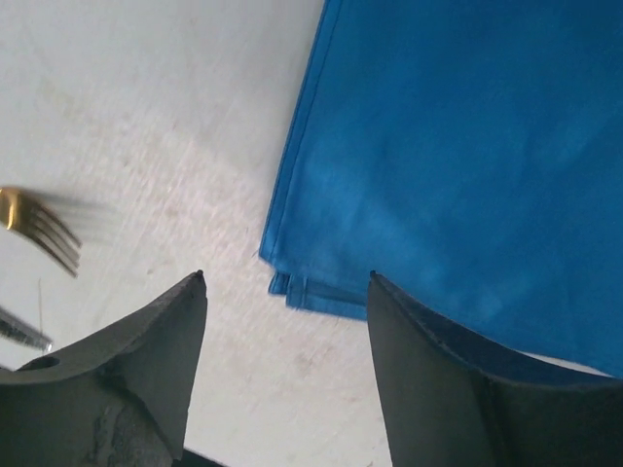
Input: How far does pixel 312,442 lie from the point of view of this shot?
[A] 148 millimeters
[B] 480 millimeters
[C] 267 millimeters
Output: [C]
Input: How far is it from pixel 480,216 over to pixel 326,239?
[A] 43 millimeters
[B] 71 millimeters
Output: [B]
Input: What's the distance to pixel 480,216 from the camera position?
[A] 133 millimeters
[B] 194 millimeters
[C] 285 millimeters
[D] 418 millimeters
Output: [B]
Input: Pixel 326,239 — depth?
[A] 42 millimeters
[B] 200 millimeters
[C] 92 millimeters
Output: [B]
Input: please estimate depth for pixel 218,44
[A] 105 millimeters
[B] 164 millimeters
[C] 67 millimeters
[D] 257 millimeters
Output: [B]
